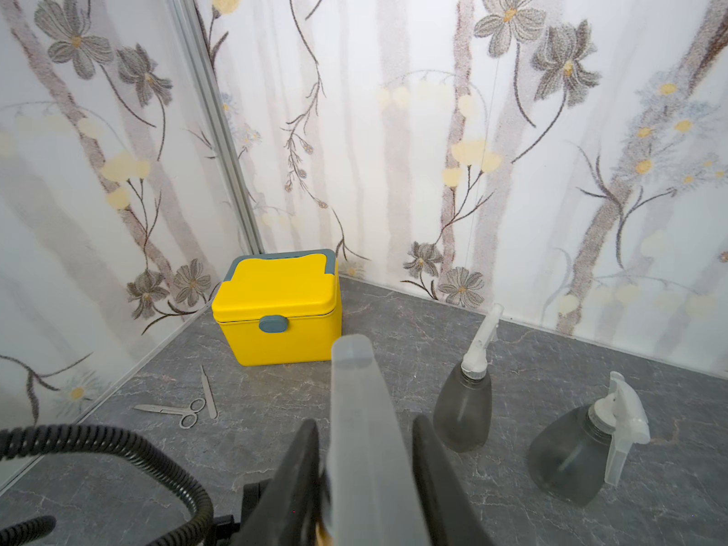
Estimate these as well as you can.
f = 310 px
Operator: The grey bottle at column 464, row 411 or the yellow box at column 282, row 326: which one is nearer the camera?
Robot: The grey bottle
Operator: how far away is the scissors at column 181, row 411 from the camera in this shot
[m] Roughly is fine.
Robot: Approximately 0.55 m
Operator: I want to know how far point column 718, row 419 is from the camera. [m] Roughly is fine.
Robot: Approximately 0.49 m
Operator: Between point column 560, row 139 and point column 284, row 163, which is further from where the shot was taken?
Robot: Point column 284, row 163
